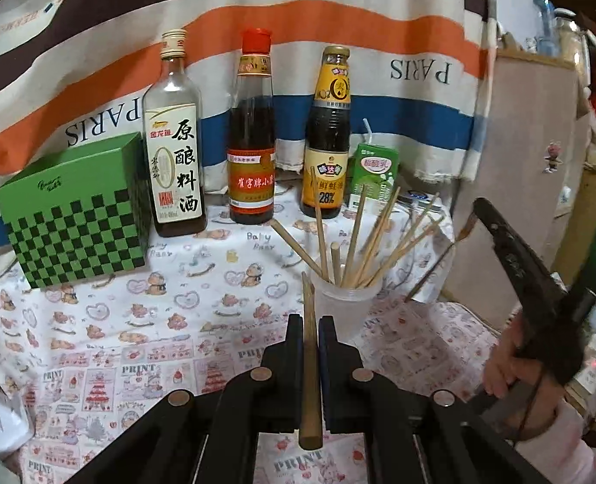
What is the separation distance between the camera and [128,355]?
0.997ft

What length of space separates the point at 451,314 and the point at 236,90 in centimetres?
50.4

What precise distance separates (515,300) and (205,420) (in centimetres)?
51.0

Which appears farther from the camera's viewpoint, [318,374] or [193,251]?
[193,251]

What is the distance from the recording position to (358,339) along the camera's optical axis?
37.0 centimetres

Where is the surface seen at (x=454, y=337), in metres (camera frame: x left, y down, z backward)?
(-0.266, 0.161, -0.372)

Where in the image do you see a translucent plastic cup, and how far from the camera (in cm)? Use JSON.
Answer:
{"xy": [345, 307], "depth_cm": 32.9}

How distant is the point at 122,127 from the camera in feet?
0.940

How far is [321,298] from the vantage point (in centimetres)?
34.5

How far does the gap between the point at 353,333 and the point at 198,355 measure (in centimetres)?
22.6

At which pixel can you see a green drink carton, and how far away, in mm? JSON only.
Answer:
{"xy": [373, 172], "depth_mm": 384}

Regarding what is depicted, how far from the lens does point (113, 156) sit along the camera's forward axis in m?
0.193

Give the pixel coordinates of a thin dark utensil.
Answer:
[434, 267]

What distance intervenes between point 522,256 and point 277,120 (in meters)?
0.329

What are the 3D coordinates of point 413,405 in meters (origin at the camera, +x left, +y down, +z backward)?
(-0.034, 0.048, -0.062)

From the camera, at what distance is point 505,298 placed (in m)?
0.367

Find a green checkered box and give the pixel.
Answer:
[75, 220]

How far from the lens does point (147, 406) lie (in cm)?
24.1

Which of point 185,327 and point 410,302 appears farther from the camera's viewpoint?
point 410,302

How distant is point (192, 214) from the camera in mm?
312

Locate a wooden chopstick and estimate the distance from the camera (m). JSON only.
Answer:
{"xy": [309, 368], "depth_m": 0.092}

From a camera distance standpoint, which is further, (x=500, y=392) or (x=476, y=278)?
(x=476, y=278)
